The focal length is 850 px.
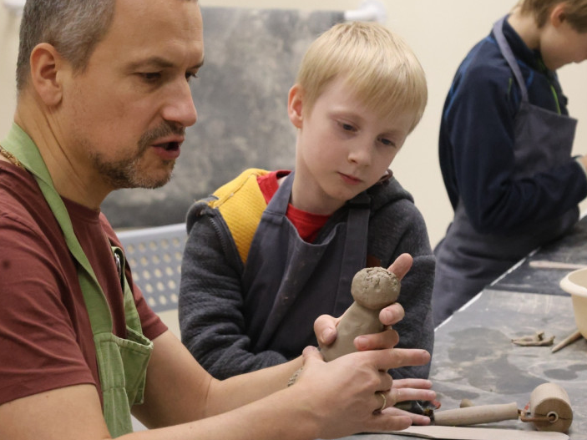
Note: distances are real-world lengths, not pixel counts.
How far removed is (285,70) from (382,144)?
1981 mm

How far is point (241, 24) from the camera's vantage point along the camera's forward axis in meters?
3.46

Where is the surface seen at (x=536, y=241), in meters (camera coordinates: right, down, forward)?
(0.74, 0.07, 2.58)

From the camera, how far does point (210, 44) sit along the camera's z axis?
3.44 metres

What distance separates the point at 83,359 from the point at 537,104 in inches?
69.8

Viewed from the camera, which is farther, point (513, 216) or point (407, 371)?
point (513, 216)

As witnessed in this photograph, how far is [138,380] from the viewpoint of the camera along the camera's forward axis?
4.38 feet

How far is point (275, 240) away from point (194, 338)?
0.77 ft

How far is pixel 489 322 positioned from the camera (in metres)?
1.96

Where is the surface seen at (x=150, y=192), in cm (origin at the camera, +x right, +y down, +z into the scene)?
(-60, -12, 359)

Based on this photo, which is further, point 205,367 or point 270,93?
point 270,93

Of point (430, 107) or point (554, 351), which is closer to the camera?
point (554, 351)

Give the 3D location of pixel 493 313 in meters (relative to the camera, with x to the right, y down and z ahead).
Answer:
(0.48, 0.22, 2.03)

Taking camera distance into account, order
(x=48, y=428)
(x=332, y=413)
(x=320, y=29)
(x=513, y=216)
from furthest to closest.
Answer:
(x=320, y=29)
(x=513, y=216)
(x=332, y=413)
(x=48, y=428)

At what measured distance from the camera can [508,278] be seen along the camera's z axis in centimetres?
229

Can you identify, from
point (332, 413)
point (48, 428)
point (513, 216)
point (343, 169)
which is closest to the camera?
point (48, 428)

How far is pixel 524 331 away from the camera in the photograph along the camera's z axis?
6.23ft

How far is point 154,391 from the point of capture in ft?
4.63

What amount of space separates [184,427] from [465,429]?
1.86ft

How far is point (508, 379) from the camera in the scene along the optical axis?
1.64 metres

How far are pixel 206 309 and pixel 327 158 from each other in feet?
1.17

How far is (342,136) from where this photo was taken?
5.15 ft

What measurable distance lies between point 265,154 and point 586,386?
2168 mm
